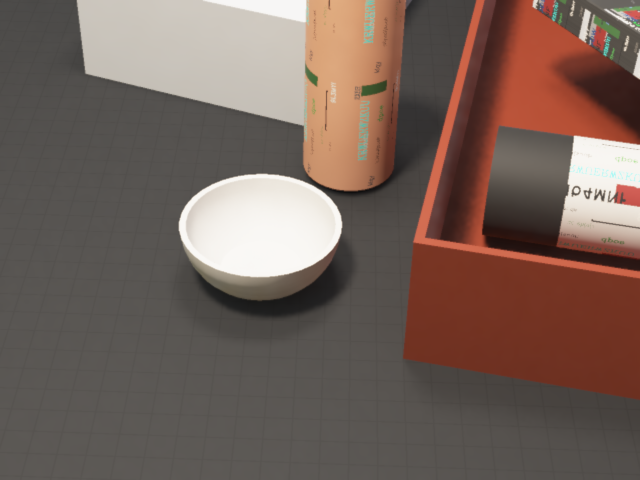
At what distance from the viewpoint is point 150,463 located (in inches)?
21.79

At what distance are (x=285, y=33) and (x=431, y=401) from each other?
0.25 metres

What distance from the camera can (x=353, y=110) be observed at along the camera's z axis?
668 millimetres

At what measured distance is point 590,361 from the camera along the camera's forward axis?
1.907 ft

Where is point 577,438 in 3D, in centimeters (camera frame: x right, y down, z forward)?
(11.9, 9.2, 57.0)

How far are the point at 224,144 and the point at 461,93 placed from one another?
159 millimetres

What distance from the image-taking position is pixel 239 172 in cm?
72.3

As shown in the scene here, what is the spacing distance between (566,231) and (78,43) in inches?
14.61

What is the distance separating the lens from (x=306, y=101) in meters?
0.69

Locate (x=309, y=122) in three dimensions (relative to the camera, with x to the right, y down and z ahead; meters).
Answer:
(-0.006, -0.066, 0.690)

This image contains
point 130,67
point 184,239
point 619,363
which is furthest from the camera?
point 130,67

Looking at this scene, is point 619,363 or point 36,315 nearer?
point 619,363

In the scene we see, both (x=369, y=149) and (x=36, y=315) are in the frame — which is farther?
(x=369, y=149)

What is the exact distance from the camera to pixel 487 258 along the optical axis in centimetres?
55.6

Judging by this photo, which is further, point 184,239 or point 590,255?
point 590,255

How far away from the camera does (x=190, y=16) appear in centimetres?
74.1

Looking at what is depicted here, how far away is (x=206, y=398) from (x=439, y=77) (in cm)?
31.6

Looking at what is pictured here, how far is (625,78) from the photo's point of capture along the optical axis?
80.5 centimetres

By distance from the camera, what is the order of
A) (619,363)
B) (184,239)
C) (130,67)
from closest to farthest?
1. (619,363)
2. (184,239)
3. (130,67)

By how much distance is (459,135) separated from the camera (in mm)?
702

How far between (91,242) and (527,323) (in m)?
0.24

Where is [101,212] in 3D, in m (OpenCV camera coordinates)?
(-0.123, -0.015, 0.691)

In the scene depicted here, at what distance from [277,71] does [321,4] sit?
11.2cm
